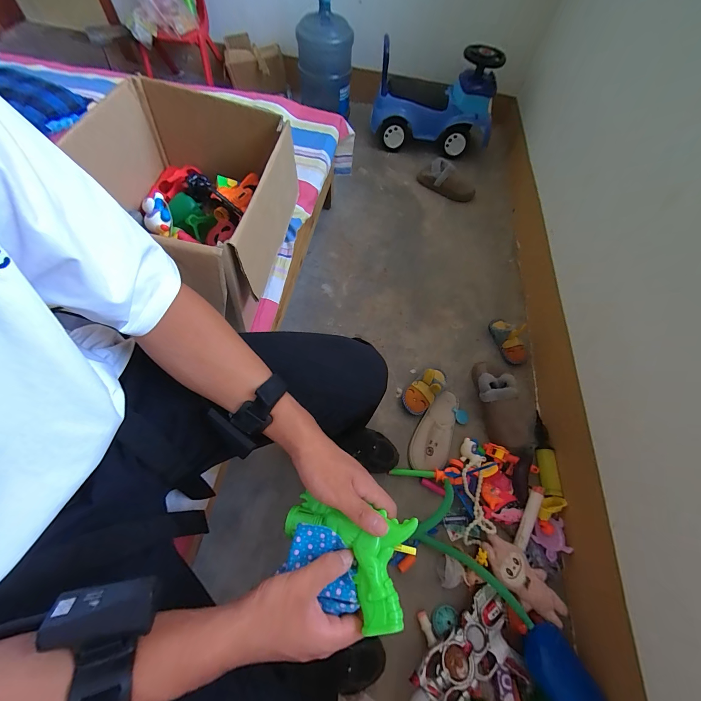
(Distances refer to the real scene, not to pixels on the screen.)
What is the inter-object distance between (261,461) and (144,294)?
0.615 meters

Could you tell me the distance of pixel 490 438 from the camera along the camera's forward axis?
0.855 m

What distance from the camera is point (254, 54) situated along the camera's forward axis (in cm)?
140.6

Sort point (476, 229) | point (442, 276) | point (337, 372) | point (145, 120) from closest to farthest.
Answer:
point (337, 372) → point (145, 120) → point (442, 276) → point (476, 229)

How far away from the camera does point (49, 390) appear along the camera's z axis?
23.3 centimetres

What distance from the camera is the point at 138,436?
0.335m

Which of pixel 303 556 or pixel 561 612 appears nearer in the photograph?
pixel 303 556

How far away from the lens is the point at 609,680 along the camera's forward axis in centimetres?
60.7

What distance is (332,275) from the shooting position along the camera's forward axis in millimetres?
1108

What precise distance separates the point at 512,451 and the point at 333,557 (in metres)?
0.722

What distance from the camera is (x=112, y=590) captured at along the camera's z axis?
0.229 meters

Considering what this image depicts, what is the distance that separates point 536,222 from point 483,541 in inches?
50.79

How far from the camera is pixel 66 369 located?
235 millimetres

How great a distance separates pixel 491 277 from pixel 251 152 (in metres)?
0.936

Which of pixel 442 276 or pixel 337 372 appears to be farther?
pixel 442 276

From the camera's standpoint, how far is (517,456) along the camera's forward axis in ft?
2.727

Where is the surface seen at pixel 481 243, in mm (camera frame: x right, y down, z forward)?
(530, -432, 1209)

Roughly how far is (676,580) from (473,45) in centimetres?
168.8

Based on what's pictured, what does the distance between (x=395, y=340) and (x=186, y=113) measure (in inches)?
29.89

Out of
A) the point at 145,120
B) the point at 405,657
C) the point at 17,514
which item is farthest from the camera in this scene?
the point at 405,657

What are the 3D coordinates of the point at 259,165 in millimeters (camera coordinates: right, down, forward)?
(-181, -365, 590)

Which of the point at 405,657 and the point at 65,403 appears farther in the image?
the point at 405,657

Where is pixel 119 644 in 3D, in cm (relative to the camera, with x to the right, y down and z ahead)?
(-17.2, 22.0, 22.3)
